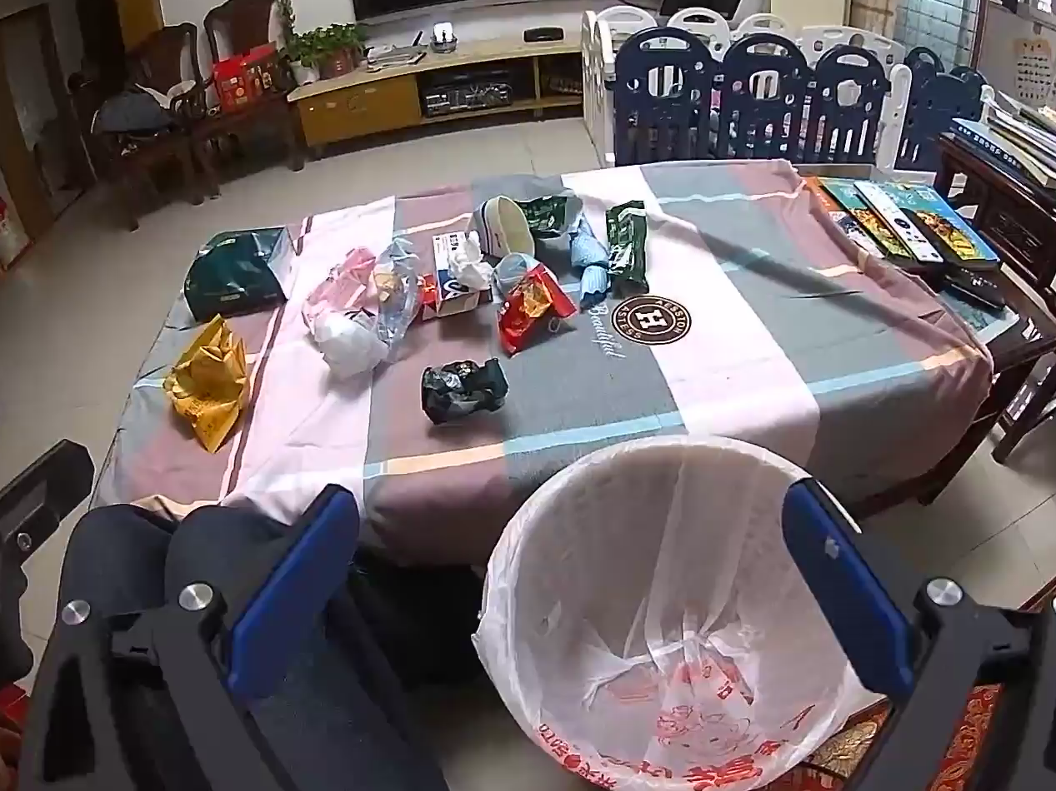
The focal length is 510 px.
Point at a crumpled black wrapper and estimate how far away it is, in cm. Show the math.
Pixel: (463, 390)
Opposite edges: (457, 360), (469, 415)
Size in the image = sqrt((469 - 457)^2 + (415 - 360)^2) = 56 px
Real size: about 4.9 cm
Depth = focal length * real size / size in the image = 510 * 4.9 / 56 = 44.6 cm
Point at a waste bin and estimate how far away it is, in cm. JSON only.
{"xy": [647, 599], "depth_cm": 46.3}
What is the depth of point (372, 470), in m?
0.403
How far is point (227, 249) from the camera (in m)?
0.556
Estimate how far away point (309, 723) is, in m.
0.203
